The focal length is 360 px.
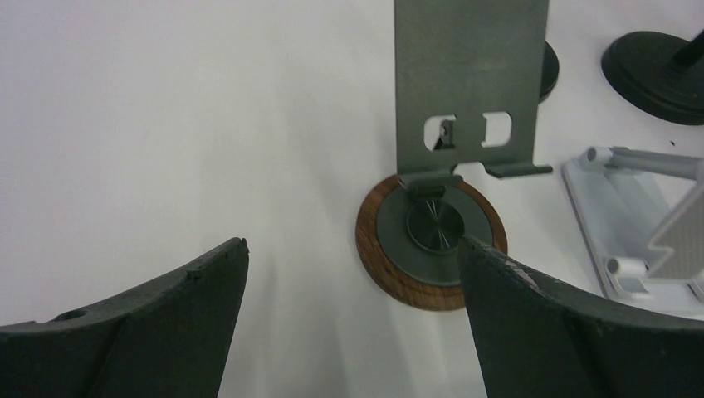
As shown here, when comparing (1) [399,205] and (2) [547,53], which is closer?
(1) [399,205]

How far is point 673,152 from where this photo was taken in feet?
0.94

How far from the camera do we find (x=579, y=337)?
0.225 ft

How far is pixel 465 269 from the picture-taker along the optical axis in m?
0.14

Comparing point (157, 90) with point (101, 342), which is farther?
point (157, 90)

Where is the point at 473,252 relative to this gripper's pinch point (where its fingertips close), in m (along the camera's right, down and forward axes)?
(0.044, 0.000, -0.020)

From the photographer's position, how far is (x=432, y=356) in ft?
0.61

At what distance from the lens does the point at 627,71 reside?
0.31m

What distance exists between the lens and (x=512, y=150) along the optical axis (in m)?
0.17

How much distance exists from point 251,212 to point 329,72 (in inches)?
5.69

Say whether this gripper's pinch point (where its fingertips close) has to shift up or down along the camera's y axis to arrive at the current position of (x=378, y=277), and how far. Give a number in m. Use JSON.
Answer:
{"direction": "down", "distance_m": 0.025}

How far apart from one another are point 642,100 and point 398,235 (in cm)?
26.3

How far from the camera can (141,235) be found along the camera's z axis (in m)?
0.21

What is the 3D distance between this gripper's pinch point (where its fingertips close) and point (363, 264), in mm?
63

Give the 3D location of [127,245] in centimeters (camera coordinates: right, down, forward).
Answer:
(-13.1, 2.6, 20.3)

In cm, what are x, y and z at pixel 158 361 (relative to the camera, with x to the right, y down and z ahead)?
(-4.5, 3.7, 8.1)

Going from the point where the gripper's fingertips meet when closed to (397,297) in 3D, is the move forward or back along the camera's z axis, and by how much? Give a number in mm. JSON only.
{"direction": "forward", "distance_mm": 50}

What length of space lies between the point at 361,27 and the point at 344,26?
0.62 inches

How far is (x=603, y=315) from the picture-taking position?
7.0cm

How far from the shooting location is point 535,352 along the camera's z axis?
8.5cm

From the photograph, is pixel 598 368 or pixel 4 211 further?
pixel 4 211

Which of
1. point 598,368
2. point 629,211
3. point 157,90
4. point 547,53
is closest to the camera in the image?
point 598,368

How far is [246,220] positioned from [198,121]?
0.303 ft

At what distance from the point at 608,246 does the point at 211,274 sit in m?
0.23

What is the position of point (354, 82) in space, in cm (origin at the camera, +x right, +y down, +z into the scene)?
(-0.2, -9.7, 29.6)

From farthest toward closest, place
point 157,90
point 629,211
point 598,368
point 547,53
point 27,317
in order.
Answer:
point 547,53
point 157,90
point 629,211
point 27,317
point 598,368

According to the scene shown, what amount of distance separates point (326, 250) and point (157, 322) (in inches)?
5.31
